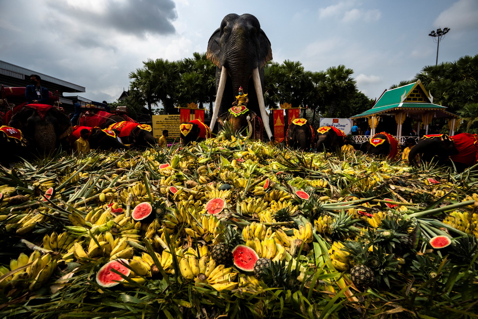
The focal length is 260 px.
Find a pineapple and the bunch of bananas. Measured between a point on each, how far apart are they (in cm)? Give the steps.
Pineapple: at (226, 246), depth ~ 182.0 cm
Bunch of bananas: at (267, 248), depth ~ 185.1 cm
Gap across the image ~ 29.7 cm
Depth gap = 185.1 - 182.0 = 3.1 cm
Total distance = sqrt(gap across the image**2 + depth gap**2) = sqrt(29.7**2 + 3.1**2) = 29.9 cm
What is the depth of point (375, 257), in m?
1.76
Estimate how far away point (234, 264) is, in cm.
180.1
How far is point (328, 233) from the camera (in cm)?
197.1
